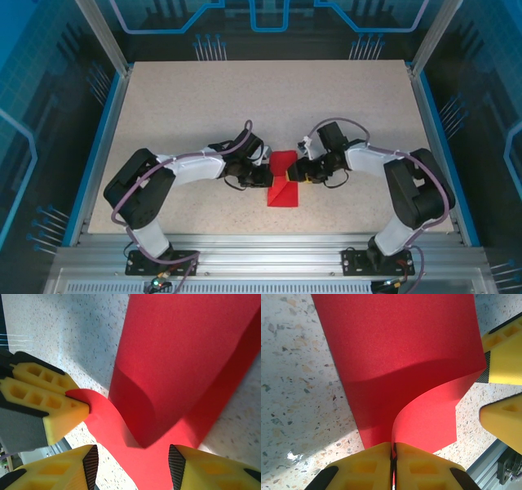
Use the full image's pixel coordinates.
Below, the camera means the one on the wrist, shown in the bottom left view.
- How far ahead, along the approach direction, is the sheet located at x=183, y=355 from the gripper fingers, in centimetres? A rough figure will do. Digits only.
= 3
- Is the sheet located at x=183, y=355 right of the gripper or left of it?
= right
